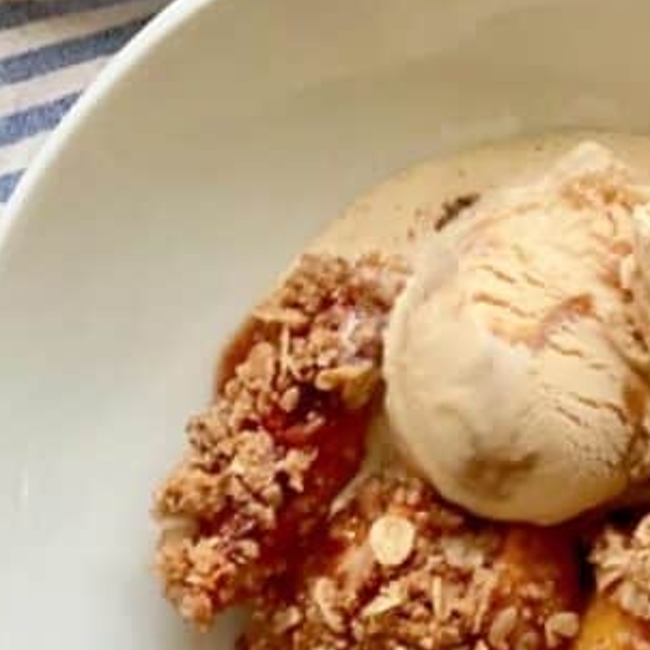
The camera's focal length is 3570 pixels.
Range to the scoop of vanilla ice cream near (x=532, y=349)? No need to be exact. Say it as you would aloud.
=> fifty-seven centimetres
